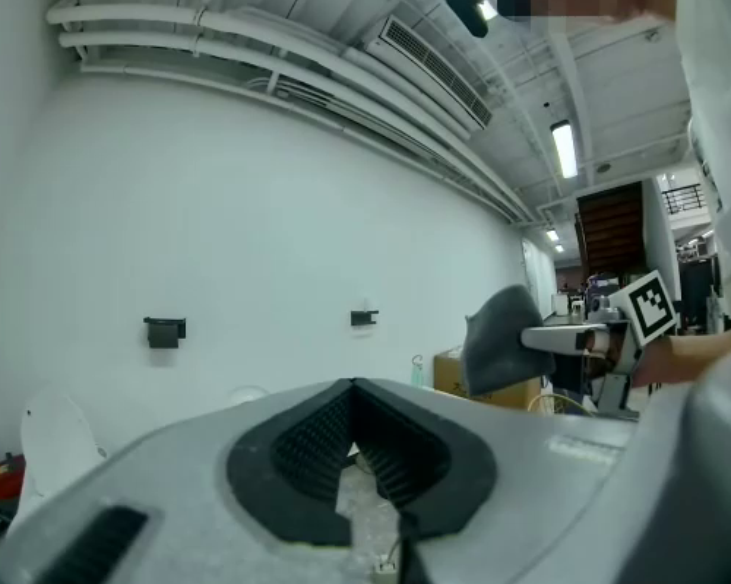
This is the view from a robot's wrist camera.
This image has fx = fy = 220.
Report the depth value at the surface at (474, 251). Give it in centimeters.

262.4

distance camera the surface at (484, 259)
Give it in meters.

2.803

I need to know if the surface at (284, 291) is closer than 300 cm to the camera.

Yes.

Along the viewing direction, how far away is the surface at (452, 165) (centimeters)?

222.7

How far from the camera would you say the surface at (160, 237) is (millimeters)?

788

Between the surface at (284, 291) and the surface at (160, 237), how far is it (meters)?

0.711

